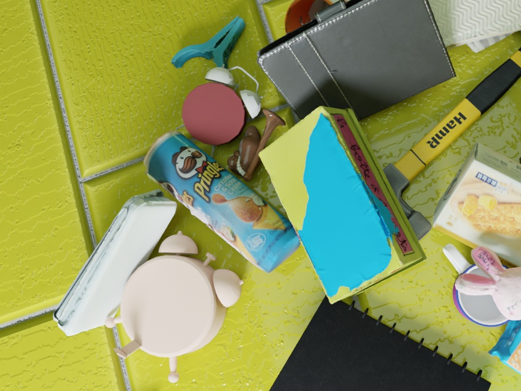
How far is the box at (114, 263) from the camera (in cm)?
71.8
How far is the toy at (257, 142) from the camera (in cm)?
75.9
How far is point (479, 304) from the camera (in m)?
0.64
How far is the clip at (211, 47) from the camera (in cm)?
80.4
